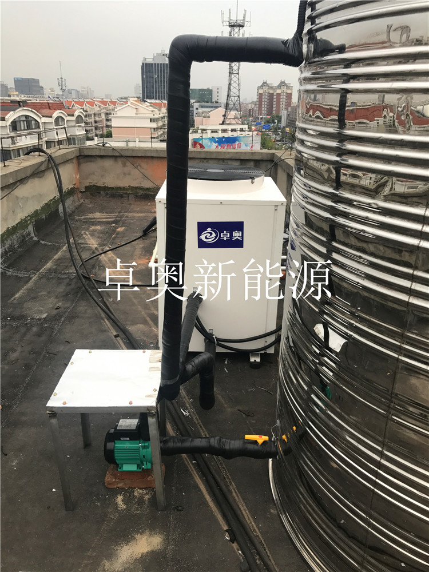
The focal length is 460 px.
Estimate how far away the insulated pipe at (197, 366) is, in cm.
204.6
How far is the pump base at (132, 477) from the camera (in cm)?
199.5
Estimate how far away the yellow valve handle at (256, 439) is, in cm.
198.8
